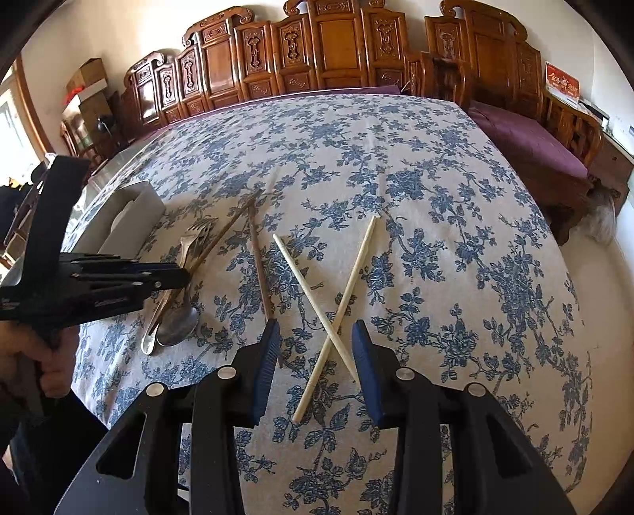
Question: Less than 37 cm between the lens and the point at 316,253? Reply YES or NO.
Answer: YES

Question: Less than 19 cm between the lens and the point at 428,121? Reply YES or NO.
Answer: NO

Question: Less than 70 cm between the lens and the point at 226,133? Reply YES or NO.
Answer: YES

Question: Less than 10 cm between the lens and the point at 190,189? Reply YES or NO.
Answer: NO

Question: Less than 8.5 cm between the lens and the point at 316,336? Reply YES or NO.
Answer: NO

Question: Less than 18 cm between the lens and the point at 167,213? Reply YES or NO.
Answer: NO

